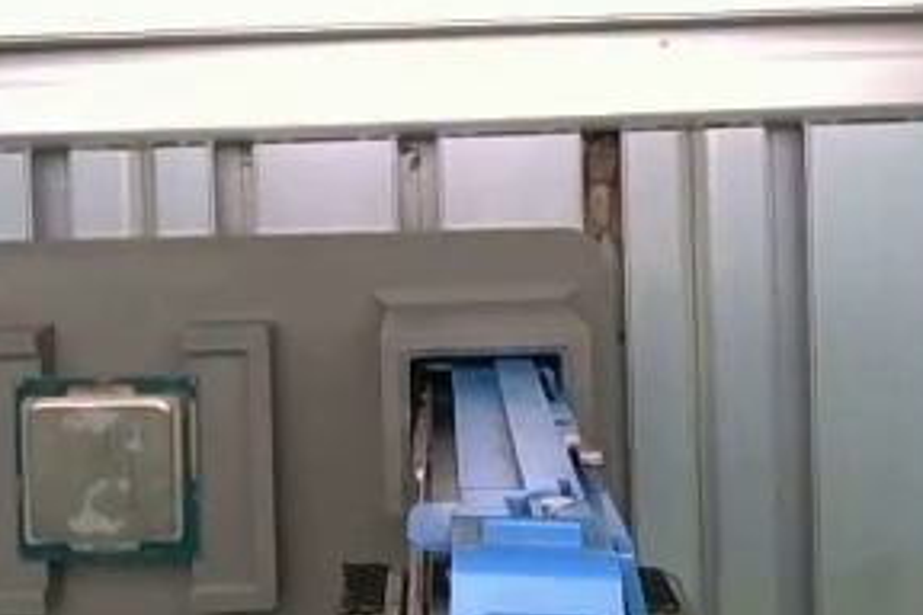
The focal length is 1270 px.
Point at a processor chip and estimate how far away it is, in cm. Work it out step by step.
Location: (107, 475)
Edge pixels: (20, 469), (193, 469)
Apparent size = 193 - 20 = 173 px
Actual size ≈ 3.5 cm
Distance = focal length · actual size / apparent size = 1270 · 3.5 / 173 = 25.7 cm
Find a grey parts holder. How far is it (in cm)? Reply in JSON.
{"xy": [293, 331], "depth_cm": 26.6}
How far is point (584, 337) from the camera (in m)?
0.24
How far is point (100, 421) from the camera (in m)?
0.25
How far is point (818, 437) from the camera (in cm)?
27.8
